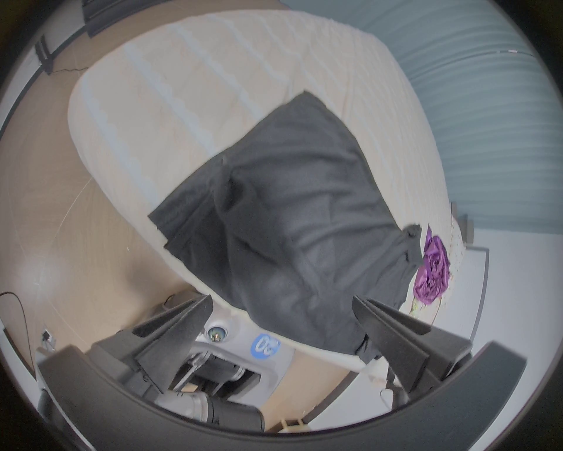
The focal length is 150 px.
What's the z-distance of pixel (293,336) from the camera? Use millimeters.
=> 197 millimeters
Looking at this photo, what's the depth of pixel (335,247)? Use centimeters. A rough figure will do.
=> 21 centimeters
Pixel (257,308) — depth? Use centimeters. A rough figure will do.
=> 17 centimeters
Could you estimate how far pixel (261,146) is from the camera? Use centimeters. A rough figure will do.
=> 16 centimeters
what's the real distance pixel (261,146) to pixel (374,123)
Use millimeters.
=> 303 millimeters
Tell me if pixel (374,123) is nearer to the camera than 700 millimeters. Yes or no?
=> Yes
